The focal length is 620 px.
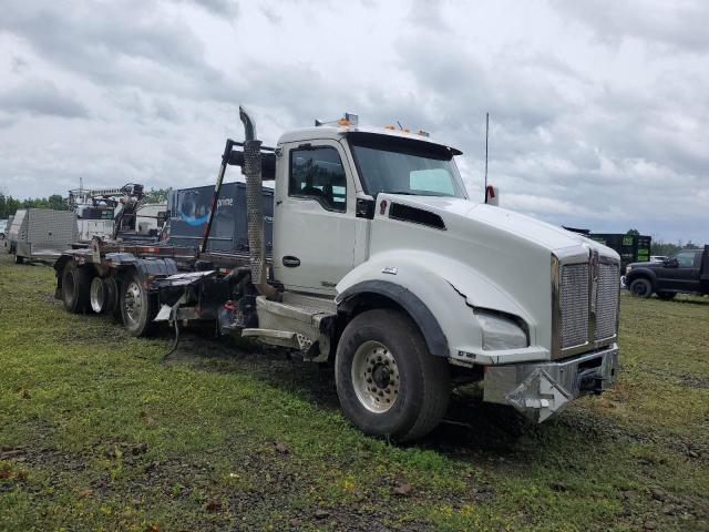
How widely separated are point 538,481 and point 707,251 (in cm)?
1849

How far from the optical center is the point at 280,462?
479 centimetres

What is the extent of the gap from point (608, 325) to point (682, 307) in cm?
1559

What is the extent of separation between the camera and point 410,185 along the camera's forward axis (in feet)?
20.8

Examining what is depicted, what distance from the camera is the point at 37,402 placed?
5848 millimetres

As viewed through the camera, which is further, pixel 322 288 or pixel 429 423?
pixel 322 288

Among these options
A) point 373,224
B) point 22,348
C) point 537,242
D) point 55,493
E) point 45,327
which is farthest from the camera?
point 45,327

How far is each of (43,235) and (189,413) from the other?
21.0 meters

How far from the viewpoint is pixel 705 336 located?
1298cm

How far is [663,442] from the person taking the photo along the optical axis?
229 inches

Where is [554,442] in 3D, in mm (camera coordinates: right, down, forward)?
(1824, 1612, 5691)

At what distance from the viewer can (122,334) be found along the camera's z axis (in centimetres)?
948

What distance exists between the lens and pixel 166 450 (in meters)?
4.89

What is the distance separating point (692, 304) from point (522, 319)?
18.7 m

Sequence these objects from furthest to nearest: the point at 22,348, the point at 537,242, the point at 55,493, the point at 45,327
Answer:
the point at 45,327, the point at 22,348, the point at 537,242, the point at 55,493

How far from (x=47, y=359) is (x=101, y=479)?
363 centimetres

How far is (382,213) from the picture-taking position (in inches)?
231

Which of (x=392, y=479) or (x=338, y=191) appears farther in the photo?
(x=338, y=191)

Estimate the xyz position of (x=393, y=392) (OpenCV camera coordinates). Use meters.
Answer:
(0.34, 1.09, 5.34)

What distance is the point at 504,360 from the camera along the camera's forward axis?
467 centimetres

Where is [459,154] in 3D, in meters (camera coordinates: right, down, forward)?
(1.20, -1.28, 7.14)

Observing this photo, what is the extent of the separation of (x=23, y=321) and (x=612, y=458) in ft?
30.0

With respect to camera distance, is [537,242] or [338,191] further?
[338,191]
